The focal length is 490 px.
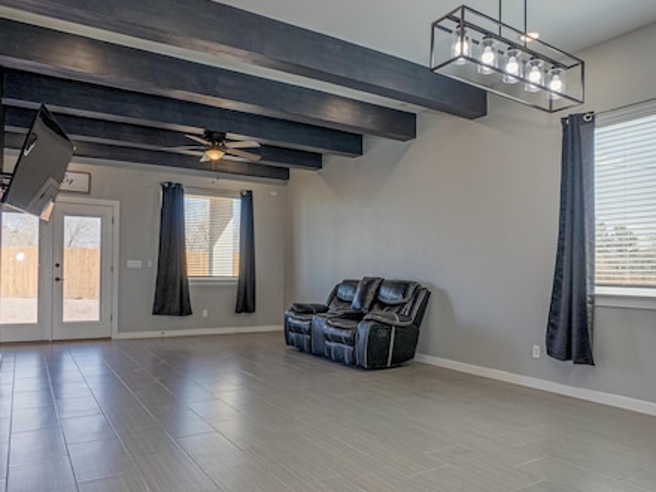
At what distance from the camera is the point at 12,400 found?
4.01 m

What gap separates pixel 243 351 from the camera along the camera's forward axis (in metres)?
6.64

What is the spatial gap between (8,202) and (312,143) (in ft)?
12.1

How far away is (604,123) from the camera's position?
4244 millimetres

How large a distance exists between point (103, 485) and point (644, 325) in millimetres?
3923

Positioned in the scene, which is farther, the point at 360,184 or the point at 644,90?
the point at 360,184

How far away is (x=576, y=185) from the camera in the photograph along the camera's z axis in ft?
14.1

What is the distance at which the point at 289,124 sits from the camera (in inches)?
253

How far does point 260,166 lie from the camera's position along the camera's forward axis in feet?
28.1

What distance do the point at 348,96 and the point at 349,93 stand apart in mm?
98

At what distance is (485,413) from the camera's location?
380 centimetres

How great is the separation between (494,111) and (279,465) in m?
4.12

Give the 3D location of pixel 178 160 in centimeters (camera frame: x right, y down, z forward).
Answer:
(-232, -132, 768)

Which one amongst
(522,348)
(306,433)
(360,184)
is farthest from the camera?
(360,184)

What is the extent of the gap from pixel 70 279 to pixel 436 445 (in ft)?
20.8

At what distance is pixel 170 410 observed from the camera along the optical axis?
12.3 feet

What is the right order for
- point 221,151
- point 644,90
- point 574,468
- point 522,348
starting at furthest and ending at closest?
1. point 221,151
2. point 522,348
3. point 644,90
4. point 574,468

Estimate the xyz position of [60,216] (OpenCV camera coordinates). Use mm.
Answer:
(-3986, -429, 7359)

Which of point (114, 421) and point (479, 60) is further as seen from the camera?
point (114, 421)

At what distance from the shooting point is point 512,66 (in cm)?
294

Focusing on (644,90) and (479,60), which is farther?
(644,90)

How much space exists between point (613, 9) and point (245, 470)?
406 cm

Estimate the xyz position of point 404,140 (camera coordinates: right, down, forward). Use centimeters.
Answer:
(97, -133, 631)
